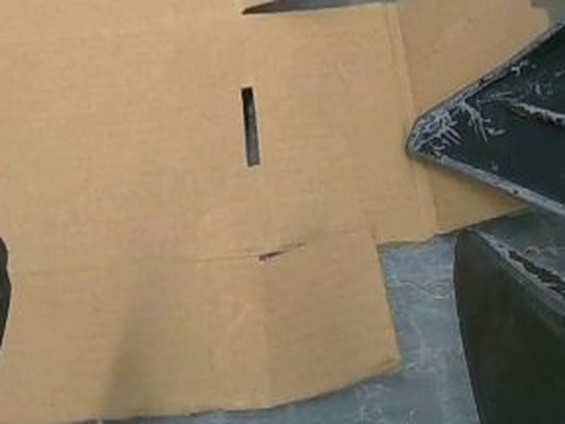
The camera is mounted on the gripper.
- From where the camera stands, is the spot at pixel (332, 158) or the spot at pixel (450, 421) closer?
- the spot at pixel (450, 421)
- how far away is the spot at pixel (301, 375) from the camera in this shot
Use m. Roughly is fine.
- 0.22 m
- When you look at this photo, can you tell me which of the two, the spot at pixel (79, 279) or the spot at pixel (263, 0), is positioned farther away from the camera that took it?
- the spot at pixel (263, 0)
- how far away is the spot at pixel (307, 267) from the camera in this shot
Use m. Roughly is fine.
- 0.24 m
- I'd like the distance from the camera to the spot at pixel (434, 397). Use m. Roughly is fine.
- 0.22 m
